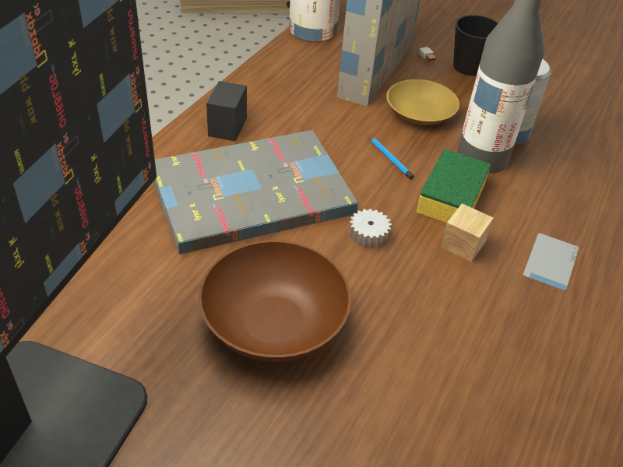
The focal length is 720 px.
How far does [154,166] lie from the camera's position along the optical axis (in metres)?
0.776

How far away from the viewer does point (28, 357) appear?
0.759m

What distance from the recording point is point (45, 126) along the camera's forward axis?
1.872 ft

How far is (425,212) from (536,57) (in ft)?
0.790

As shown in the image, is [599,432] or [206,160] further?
[206,160]

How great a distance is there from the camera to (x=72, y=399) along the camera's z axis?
28.64 inches

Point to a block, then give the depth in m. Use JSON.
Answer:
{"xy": [227, 110], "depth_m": 1.020}

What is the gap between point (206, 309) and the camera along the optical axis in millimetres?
788

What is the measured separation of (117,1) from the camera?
615mm

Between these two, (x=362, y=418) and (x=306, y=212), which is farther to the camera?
(x=306, y=212)

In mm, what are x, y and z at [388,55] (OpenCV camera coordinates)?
(122, -283, 1148)

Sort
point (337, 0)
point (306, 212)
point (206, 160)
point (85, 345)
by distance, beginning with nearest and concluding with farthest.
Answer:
point (85, 345), point (306, 212), point (206, 160), point (337, 0)

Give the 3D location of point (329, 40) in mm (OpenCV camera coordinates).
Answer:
(31, -343, 1276)

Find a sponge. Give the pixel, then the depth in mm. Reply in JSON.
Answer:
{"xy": [452, 185], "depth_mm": 957}

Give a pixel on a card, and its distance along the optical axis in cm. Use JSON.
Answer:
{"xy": [551, 261], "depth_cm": 91.9}

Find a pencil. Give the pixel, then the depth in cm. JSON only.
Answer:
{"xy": [392, 158], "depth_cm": 103.9}

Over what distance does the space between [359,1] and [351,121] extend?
178 millimetres

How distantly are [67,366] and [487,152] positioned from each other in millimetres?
618

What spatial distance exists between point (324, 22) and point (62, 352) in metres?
0.737

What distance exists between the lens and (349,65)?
1.102 m

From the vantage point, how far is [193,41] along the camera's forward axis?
104.44 inches
